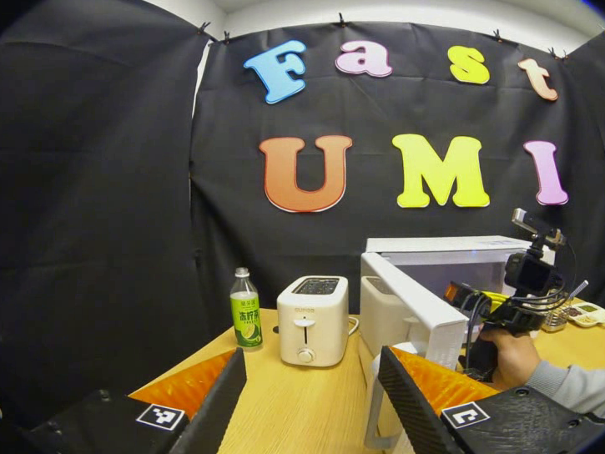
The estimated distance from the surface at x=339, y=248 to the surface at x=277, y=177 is 36 centimeters.
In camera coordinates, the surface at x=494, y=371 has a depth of 23 centimeters.
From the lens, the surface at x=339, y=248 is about 90 centimeters away.
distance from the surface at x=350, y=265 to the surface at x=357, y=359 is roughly 44 centimeters
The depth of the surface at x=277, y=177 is 93 centimeters.
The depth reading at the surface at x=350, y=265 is 89 centimeters.
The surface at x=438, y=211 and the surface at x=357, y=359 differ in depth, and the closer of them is the surface at x=357, y=359.
